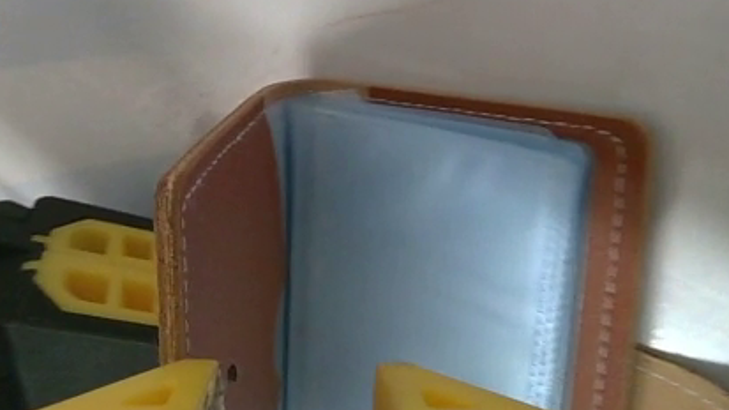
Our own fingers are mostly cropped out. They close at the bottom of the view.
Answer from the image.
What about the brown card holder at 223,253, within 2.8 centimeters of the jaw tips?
nope
